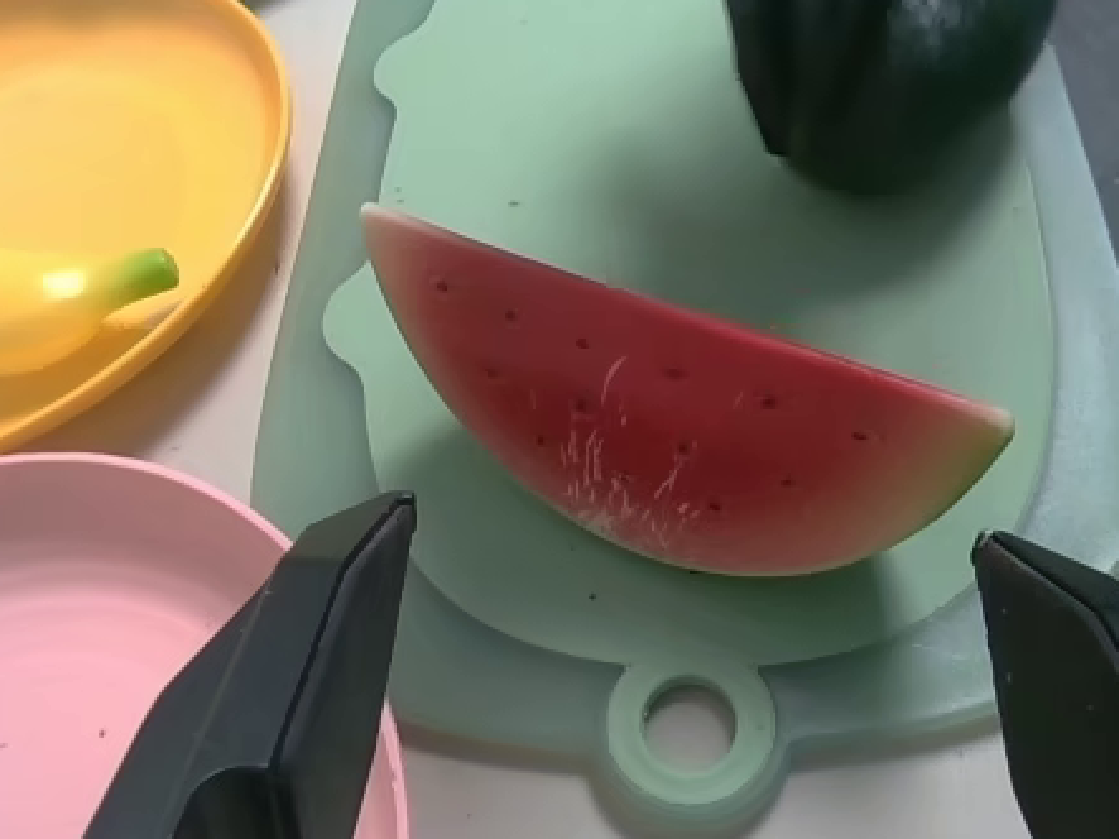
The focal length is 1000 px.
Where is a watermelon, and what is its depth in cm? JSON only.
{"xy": [718, 446], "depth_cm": 15.9}
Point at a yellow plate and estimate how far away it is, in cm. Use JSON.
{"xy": [94, 109], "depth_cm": 30.4}
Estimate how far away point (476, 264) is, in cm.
16.1
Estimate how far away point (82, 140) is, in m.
0.298
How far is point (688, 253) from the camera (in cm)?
24.3
